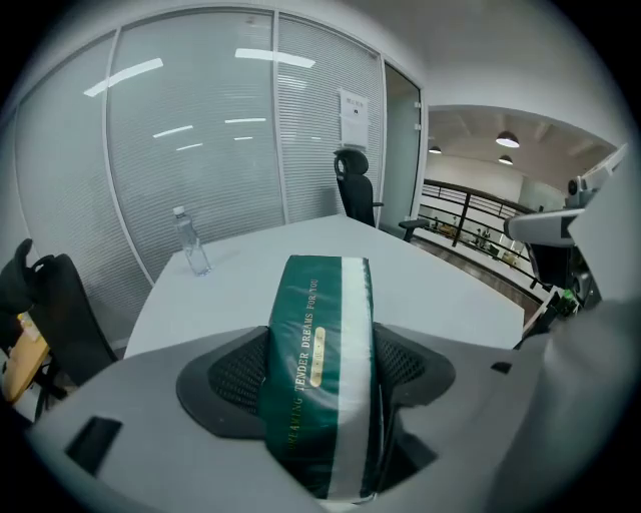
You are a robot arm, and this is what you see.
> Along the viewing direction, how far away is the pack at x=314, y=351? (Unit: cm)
7.6cm
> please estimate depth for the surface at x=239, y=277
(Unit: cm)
43.3cm
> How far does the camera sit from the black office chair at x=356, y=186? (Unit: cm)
83.9cm
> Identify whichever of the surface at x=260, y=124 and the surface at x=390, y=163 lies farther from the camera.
the surface at x=390, y=163
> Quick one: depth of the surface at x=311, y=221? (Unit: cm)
85.1cm
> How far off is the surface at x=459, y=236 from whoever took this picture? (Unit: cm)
180.7cm
